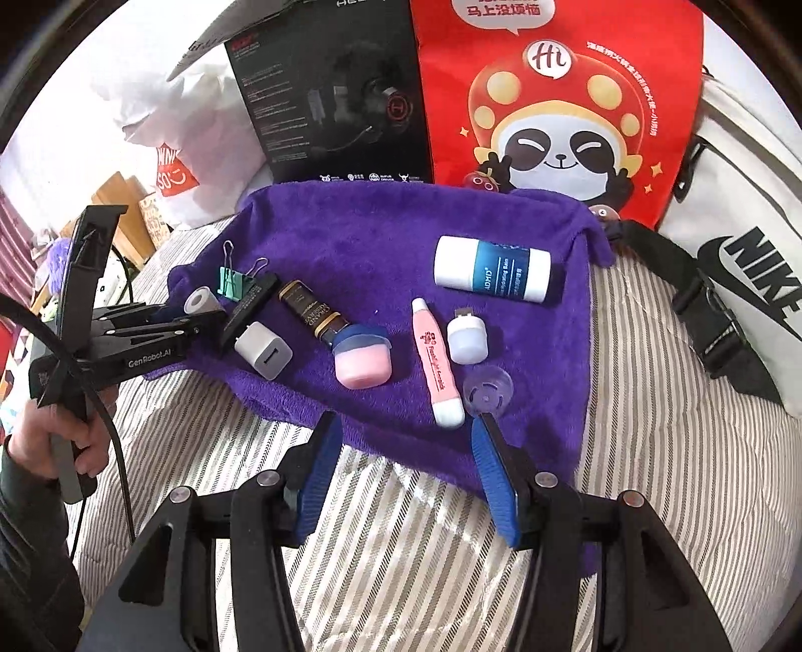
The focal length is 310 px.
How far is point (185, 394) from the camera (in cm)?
20.7
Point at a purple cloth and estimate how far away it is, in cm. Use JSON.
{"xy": [360, 243], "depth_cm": 25.8}
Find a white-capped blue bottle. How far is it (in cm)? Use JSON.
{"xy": [466, 263], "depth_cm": 18.7}
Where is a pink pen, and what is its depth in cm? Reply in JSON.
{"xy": [446, 403], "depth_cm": 16.0}
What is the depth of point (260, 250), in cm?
28.1
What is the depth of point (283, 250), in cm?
27.3
